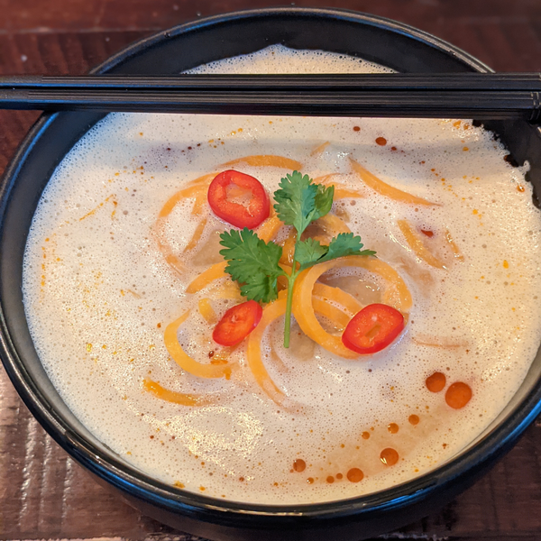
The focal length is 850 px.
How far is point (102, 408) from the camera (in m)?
0.296
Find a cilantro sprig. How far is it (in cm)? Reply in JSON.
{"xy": [267, 256], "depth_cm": 29.5}
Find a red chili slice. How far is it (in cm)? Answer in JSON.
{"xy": [372, 328], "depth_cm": 29.0}
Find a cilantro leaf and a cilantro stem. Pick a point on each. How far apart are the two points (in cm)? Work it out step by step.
Cilantro leaf: at (329, 252), depth ≈ 29.5 cm
Cilantro stem: at (290, 296), depth ≈ 29.1 cm
Gap in the image plane ≈ 2.0 cm
Depth gap = 29.5 - 29.1 = 0.4 cm
Distance = √(gap in the image plane² + depth gap²) = √(2.0² + 0.4²) = 2.0 cm
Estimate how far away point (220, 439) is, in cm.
28.8
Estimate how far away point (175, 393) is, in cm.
29.5
